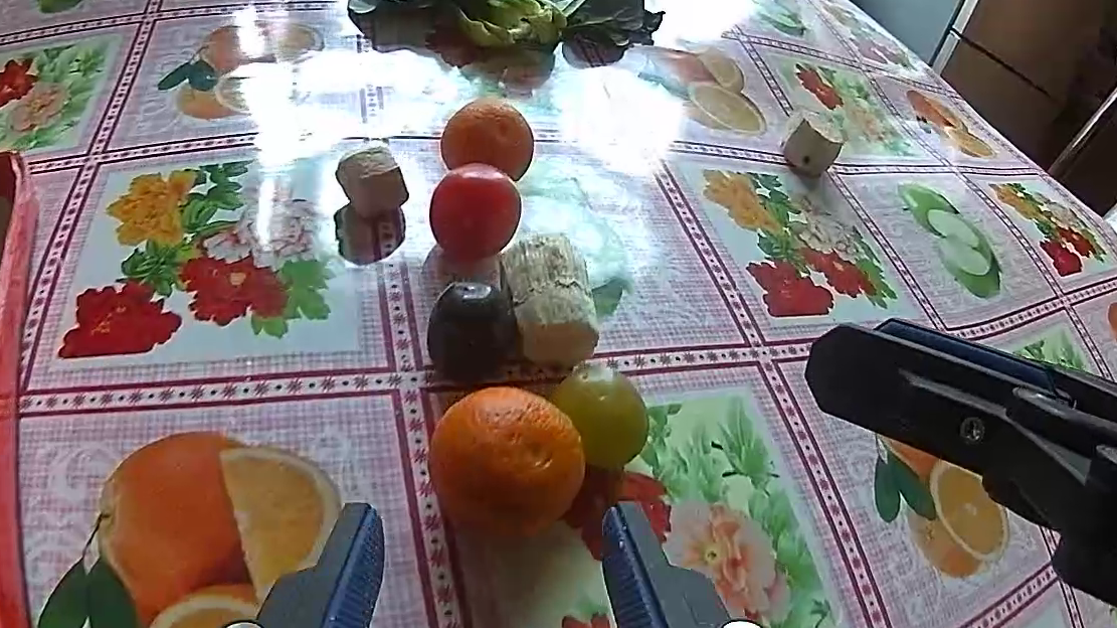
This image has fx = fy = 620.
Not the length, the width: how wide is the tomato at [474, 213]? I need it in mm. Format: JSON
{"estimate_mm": 30}
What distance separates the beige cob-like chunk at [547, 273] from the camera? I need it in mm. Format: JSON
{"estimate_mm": 176}
